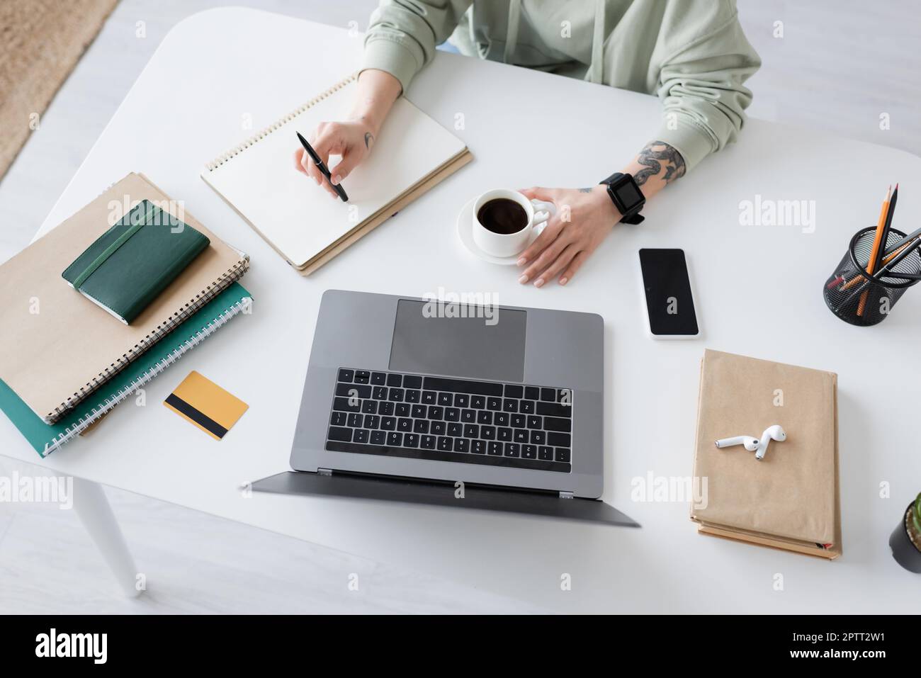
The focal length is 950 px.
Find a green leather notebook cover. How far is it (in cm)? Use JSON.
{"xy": [135, 261], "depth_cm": 109.7}
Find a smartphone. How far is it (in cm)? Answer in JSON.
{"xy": [668, 295], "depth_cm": 115.1}
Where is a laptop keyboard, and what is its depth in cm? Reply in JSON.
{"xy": [451, 419], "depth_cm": 105.1}
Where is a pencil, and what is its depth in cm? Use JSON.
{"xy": [881, 242], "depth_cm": 107.5}
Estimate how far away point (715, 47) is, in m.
1.24
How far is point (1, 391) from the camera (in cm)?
104.6
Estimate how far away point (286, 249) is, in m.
1.16
